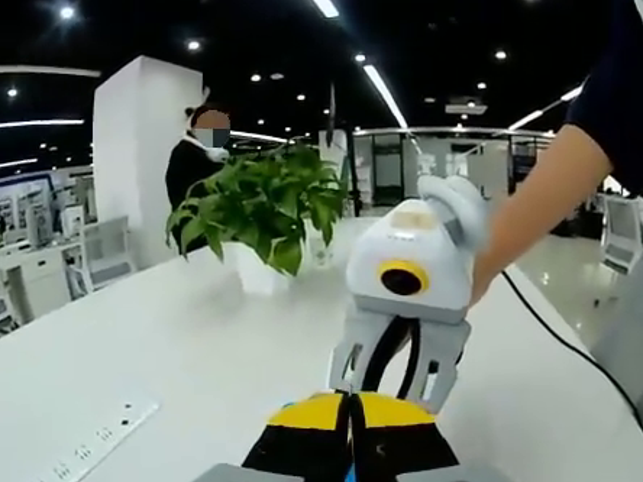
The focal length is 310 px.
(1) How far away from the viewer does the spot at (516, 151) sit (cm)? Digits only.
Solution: 498
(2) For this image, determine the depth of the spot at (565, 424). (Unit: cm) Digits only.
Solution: 20
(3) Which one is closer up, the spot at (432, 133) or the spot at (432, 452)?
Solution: spot at (432, 452)
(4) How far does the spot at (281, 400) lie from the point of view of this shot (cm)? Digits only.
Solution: 33
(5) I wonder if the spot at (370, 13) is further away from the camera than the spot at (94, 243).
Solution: yes
